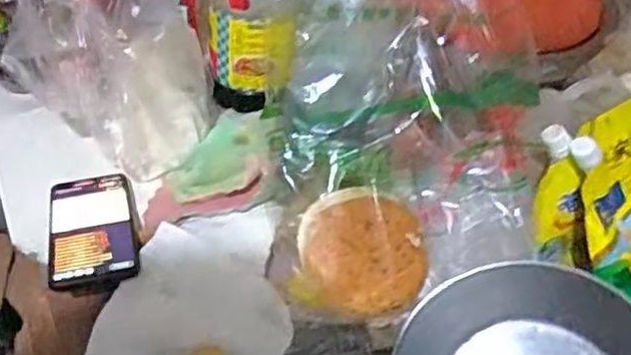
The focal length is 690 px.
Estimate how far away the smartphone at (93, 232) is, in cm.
59.1
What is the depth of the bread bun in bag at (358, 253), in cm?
53.8
